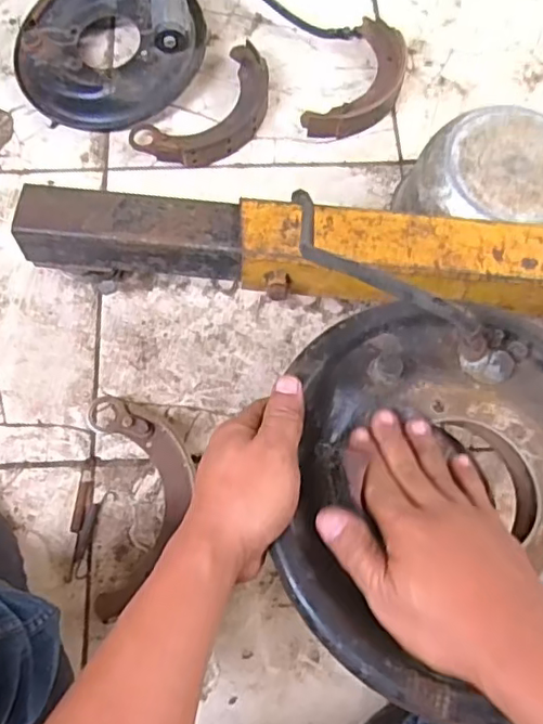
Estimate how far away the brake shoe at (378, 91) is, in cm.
90.1
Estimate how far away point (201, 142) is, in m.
0.868
